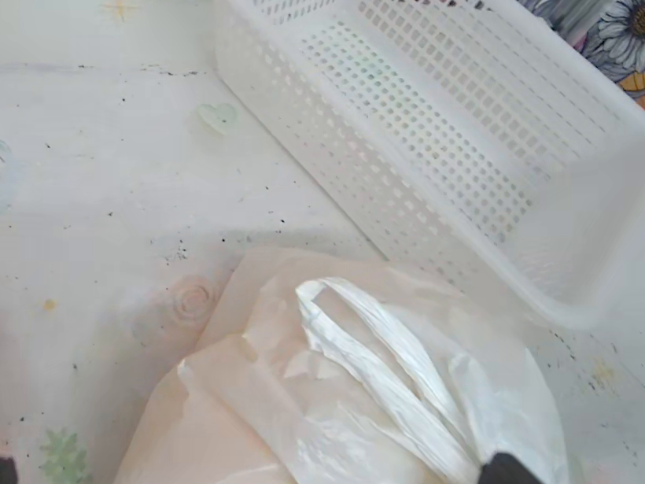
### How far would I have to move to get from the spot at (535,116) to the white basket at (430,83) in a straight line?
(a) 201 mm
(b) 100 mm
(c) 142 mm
b

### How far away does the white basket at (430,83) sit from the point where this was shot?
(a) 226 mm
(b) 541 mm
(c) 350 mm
b

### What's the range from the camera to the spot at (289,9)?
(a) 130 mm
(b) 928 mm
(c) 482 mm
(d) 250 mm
c

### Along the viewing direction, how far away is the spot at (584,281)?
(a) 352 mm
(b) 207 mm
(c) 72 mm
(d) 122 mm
a

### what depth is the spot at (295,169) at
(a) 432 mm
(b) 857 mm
a

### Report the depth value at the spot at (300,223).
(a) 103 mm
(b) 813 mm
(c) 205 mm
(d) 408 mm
d

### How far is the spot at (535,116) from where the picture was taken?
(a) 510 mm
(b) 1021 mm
a

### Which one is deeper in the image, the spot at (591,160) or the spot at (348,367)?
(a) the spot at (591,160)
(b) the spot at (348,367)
a

